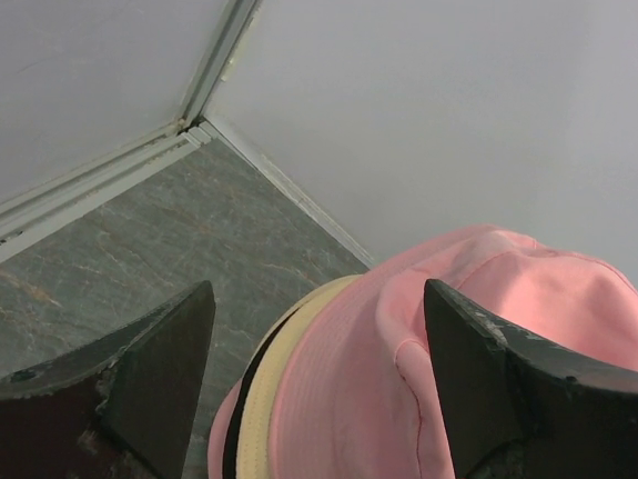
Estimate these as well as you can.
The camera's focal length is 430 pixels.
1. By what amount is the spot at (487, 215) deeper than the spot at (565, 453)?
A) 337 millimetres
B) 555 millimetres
B
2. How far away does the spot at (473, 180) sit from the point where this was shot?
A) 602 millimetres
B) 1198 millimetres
A
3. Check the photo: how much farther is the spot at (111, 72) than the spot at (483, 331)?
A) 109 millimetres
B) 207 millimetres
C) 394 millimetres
C
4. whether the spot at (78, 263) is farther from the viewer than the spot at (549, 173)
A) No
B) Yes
A
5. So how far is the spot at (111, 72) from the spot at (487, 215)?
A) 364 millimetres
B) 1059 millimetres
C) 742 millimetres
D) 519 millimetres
D
